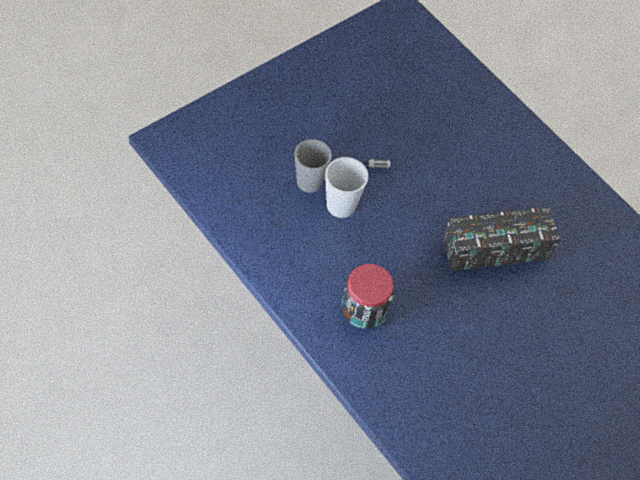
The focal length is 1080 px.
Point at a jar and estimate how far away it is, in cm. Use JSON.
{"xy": [367, 296], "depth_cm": 185.1}
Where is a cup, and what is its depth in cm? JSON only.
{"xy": [344, 180], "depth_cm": 203.7}
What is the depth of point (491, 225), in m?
1.972
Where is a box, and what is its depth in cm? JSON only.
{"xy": [500, 238], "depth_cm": 195.9}
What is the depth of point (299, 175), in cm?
202.6
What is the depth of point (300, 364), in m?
2.682
